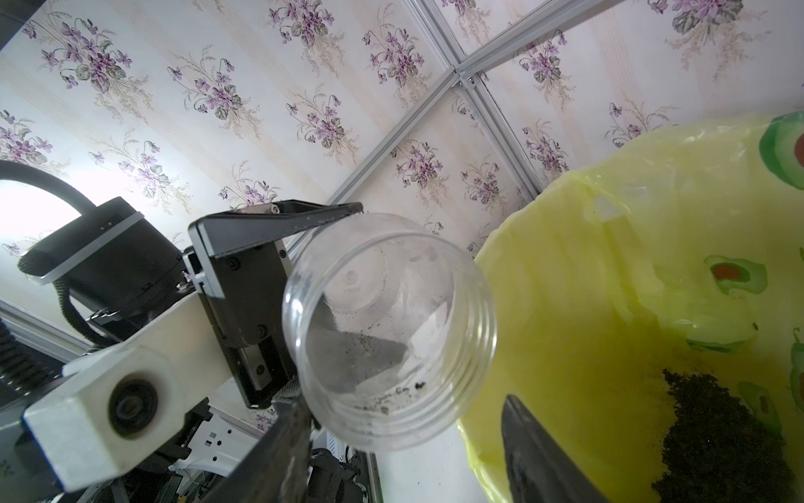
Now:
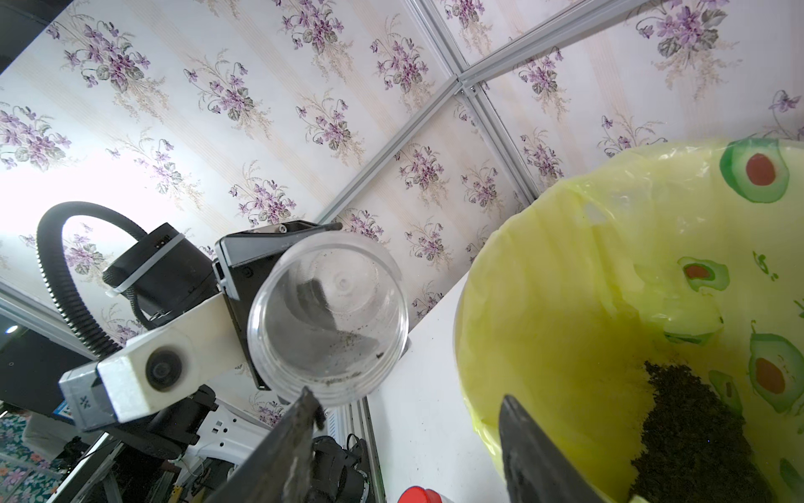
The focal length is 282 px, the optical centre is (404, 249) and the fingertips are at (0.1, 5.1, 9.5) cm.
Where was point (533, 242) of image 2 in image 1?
[537, 241]
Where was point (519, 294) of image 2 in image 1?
[522, 299]
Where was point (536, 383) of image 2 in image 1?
[542, 399]
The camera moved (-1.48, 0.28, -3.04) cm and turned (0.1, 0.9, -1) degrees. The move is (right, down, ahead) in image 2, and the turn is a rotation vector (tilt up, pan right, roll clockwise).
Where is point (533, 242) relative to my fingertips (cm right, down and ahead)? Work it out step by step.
Same point in image 1: (537, 241)
Lens distortion: small
Without the rotation = (537, 241) rotated by (-0.1, -0.9, 1) degrees = (532, 244)
Parallax in y = 244 - 242 = 2 px, too small to triangulate
Depth by eye ≈ 31.3 cm
Right of the camera = (x - centre x) × depth / focal length = (533 - 404) × 31.3 / 282 = 14.3 cm
Down from the camera = (y - centre y) × depth / focal length = (242 - 249) × 31.3 / 282 = -0.8 cm
From the fingertips = (right, down, depth) - fingertips = (14.3, -0.8, 31.3) - (0.1, 5.1, 9.5) = (14.2, -5.9, 21.8) cm
Between the fingers? no
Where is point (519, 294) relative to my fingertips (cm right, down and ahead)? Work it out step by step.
Same point in image 1: (522, 299)
Lens distortion: small
Without the rotation = (522, 299) rotated by (-0.1, -0.9, 1) degrees = (516, 301)
Parallax in y = 301 - 294 = 7 px, too small to triangulate
Depth by eye ≈ 31.2 cm
Right of the camera ≈ 12.6 cm
Down from the camera ≈ 4.6 cm
From the fingertips = (right, down, depth) - fingertips = (12.6, 4.6, 31.2) - (0.1, 5.1, 9.5) = (12.5, -0.5, 21.7) cm
Between the fingers? no
